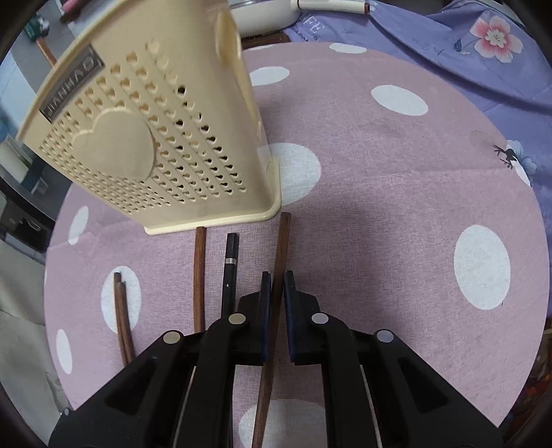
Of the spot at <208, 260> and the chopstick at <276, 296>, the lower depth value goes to the chopstick at <276, 296>.
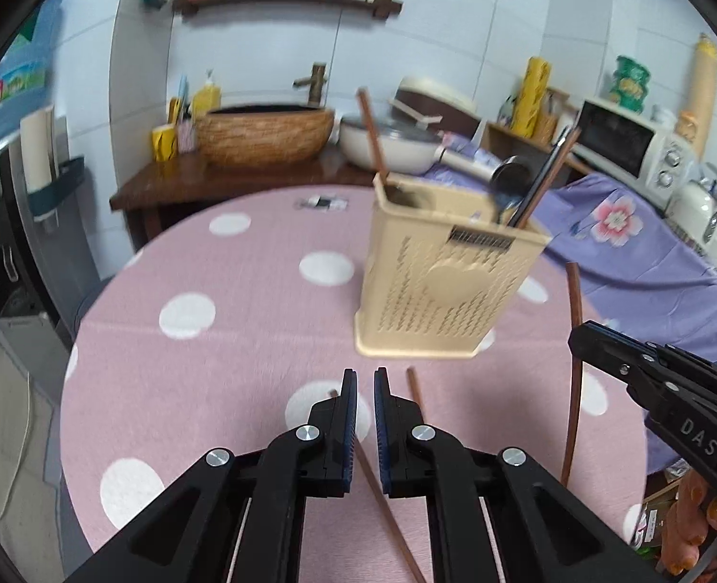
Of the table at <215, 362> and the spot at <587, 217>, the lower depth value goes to the table at <215, 362>.
